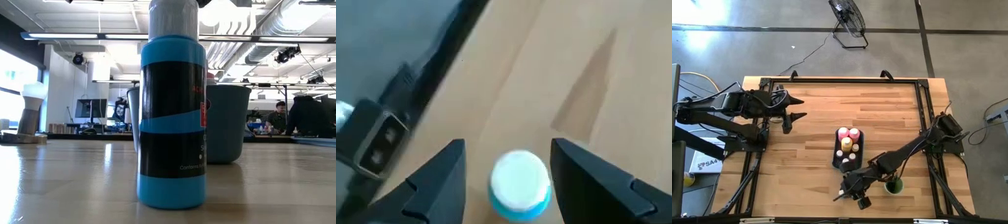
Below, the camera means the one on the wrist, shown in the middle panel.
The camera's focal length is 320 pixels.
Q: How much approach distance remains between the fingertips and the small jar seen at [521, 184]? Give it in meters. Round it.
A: 0.03
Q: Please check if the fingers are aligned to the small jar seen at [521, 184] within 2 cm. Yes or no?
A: No
